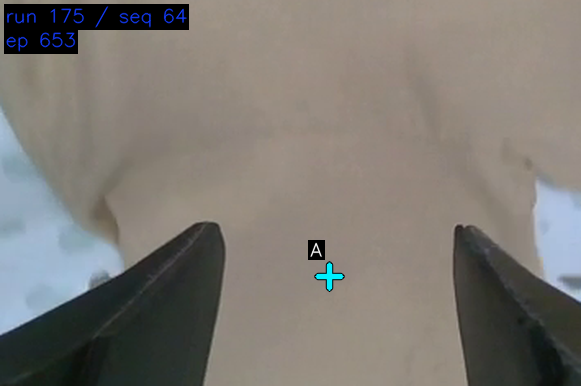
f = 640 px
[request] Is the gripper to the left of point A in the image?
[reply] no
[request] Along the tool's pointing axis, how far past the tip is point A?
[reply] approx. 2.6 in
